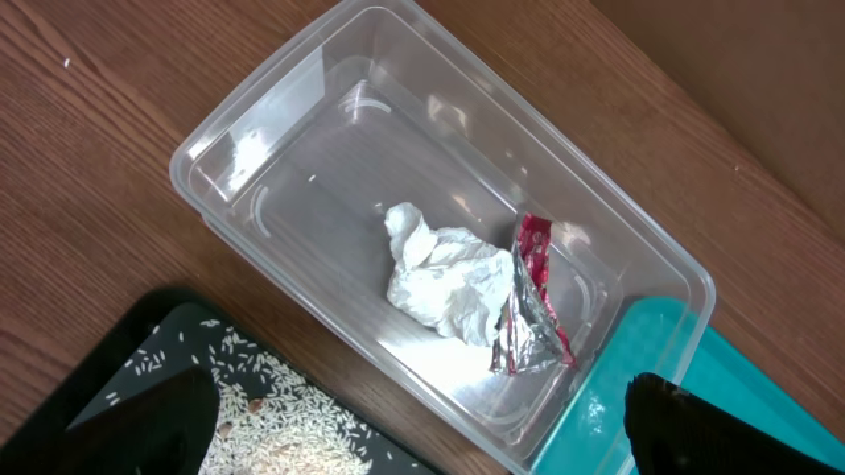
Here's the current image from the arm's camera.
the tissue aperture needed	0.089 m
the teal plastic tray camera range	0.358 m
